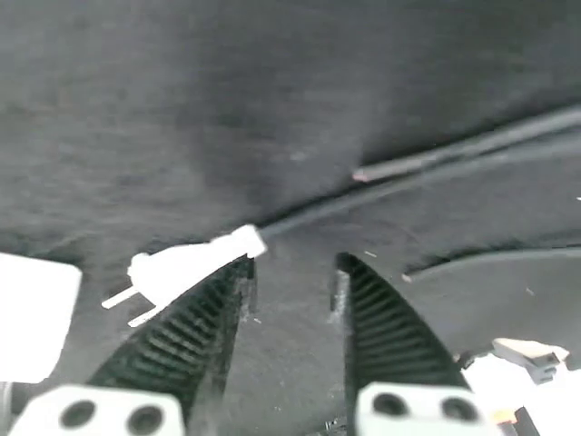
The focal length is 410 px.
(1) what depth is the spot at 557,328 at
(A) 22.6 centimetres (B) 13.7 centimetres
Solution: A
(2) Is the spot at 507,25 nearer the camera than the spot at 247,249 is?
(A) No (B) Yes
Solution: B
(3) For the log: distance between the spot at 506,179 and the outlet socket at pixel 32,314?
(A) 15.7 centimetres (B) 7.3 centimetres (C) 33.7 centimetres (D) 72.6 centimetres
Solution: A
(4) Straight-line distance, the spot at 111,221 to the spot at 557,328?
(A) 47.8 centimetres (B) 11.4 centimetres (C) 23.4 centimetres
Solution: C
